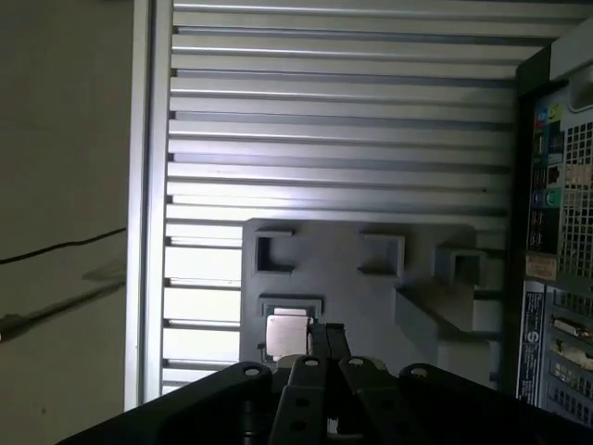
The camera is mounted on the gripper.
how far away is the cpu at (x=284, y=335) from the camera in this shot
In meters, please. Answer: 0.328 m
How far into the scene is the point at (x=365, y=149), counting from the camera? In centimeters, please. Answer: 34.2 cm
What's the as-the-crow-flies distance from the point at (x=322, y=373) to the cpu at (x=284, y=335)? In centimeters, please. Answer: 22.8 cm
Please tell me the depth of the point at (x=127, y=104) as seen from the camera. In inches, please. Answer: 46.3 in
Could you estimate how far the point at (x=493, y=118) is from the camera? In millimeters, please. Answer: 338 mm
